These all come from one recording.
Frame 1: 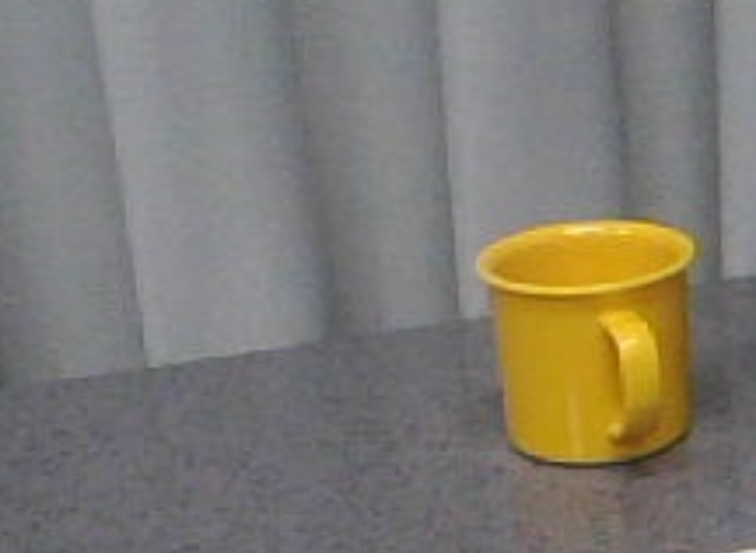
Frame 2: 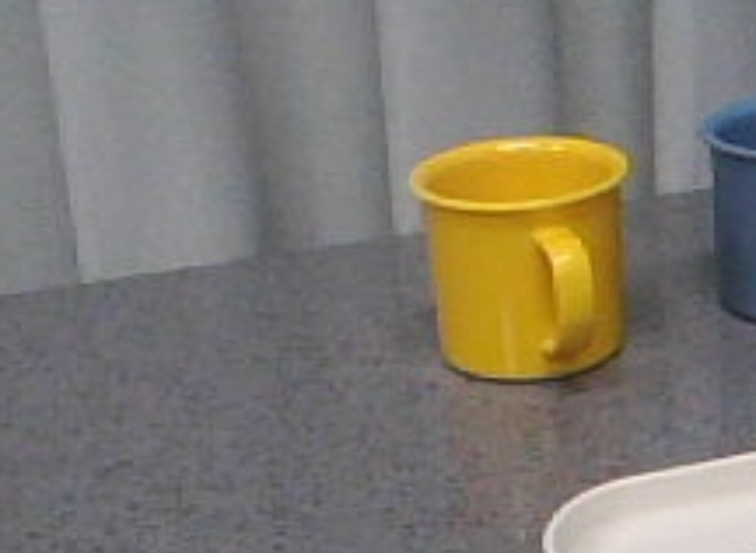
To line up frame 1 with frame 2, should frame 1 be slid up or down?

Up

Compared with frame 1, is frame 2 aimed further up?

No

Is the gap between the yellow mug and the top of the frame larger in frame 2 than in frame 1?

No

